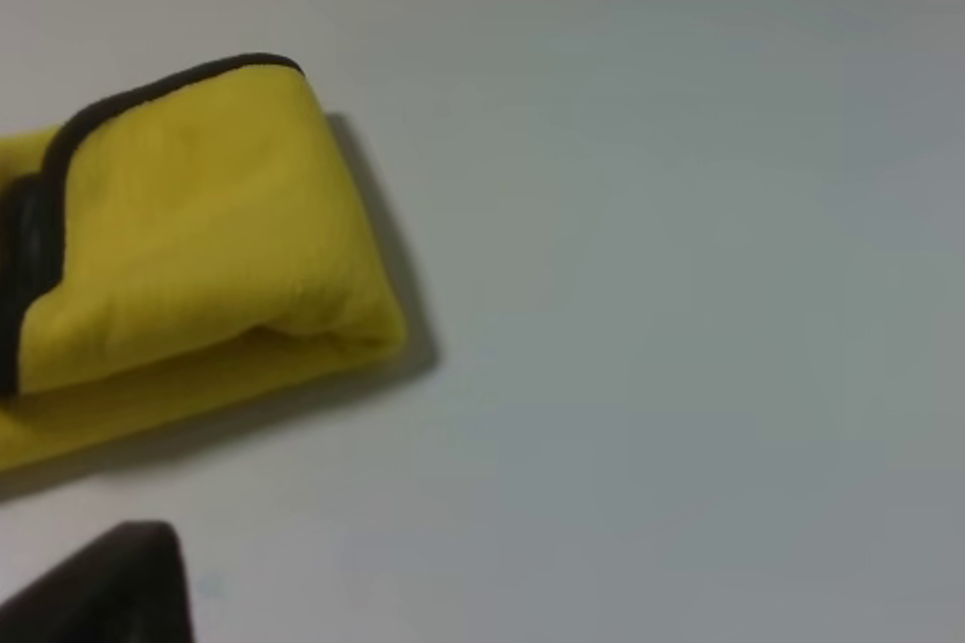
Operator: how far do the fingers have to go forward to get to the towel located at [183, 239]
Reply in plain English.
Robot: Only counting the approach direction, the towel located at [183, 239] is forward of the fingertip plane by 310 millimeters.
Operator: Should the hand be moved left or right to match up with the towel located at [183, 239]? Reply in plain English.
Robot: Horizontally, the towel located at [183, 239] is offset from the gripper to the left.
